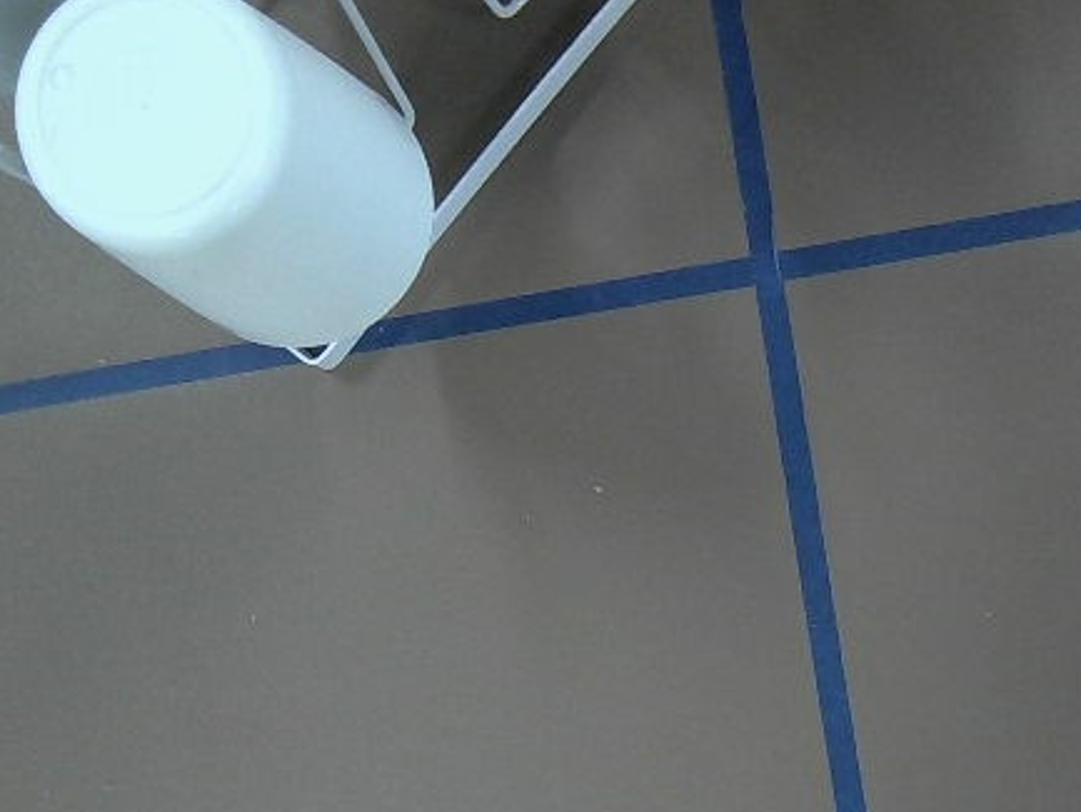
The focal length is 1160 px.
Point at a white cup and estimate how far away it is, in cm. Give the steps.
Location: (195, 138)
Endpoints: (39, 36), (408, 282)
Span in the image = sqrt((408 - 39)^2 + (282 - 36)^2) = 443 px
Physical span: about 9.4 cm
Distance = focal length * physical span / span in the image = 1160 * 9.4 / 443 = 24.6 cm
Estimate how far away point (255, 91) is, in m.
0.230
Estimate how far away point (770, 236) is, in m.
0.382
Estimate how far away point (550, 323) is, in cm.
38.7
